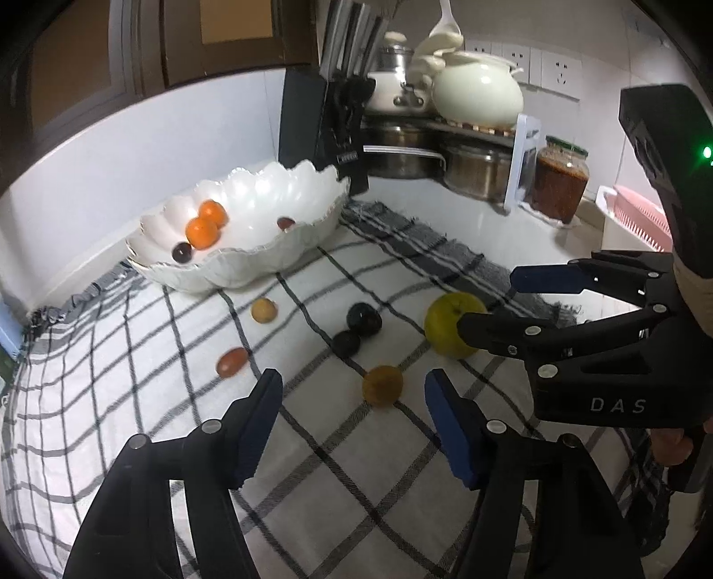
Q1. Pulling the white scalloped bowl located at (231, 260) to centre it in the picture: is the leading edge its right or left side?
(A) right
(B) left
A1. A

Q2. Stitching this image onto the left end of a panorama, would the white scalloped bowl located at (231, 260) sit nearer the stitch line than the far edge?
(A) yes
(B) no
A2. B

